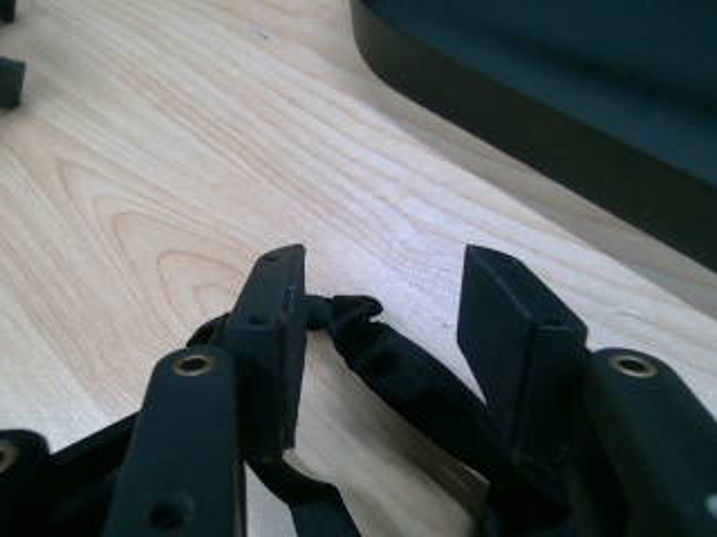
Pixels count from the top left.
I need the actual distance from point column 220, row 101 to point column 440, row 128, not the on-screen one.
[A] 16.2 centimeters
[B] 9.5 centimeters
B
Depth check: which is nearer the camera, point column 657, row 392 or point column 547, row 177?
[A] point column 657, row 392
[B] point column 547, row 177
A
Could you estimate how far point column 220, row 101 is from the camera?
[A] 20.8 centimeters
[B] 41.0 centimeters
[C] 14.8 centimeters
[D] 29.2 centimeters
A
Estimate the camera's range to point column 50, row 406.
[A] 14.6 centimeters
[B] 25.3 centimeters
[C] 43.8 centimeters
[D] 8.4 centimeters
A
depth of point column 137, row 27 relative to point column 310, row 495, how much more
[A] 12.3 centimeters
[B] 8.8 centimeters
A
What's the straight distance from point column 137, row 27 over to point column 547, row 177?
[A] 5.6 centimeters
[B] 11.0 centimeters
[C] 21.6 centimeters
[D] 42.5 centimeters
C
